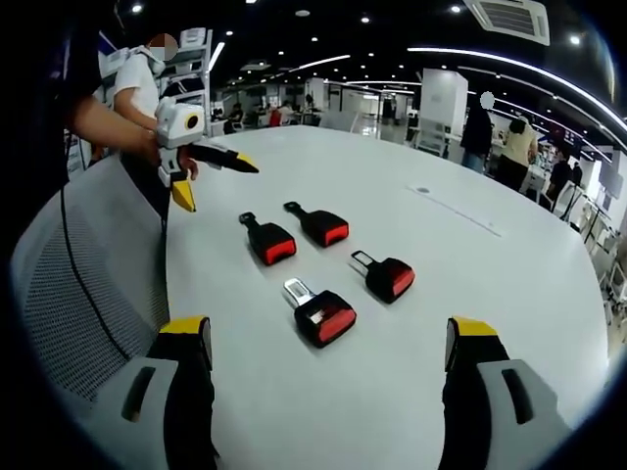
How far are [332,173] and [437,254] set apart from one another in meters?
0.415

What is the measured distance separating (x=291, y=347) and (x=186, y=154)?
334 mm

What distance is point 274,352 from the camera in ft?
0.593

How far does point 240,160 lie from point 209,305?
0.710ft

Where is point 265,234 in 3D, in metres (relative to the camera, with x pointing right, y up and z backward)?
(-0.084, 0.000, -0.303)

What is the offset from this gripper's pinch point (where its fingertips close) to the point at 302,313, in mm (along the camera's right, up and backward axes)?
(-23, -17, -71)

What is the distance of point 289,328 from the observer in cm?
20.7

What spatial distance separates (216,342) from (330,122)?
199.1cm

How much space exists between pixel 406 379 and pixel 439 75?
5.618m

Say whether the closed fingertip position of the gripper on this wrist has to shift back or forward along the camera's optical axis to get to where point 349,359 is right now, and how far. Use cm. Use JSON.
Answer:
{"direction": "forward", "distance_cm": 5.3}

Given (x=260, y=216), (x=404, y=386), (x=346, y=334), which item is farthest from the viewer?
(x=260, y=216)

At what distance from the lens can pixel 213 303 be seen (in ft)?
0.738

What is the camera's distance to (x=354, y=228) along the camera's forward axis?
0.384 meters

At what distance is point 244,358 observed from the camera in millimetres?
170

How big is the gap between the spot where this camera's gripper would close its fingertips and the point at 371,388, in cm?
9.5

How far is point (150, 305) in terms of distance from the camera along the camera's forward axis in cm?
20.4

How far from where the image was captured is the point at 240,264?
288 millimetres

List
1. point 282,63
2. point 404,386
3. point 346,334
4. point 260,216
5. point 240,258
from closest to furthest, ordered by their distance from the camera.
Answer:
point 404,386 → point 346,334 → point 240,258 → point 260,216 → point 282,63

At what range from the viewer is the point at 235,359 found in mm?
168

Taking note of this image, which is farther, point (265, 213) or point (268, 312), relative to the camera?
point (265, 213)

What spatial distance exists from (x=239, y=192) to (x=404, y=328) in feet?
1.575

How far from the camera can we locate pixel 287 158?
761mm

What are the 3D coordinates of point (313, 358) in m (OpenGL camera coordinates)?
(-0.007, -0.122, -0.179)

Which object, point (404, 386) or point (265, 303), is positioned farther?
point (265, 303)

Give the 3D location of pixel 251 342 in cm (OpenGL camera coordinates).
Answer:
(-7.3, -11.3, -18.8)

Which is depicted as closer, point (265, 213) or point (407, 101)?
point (265, 213)

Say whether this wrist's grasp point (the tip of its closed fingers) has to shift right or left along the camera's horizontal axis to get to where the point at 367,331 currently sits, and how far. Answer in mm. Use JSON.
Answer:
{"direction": "right", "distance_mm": 47}
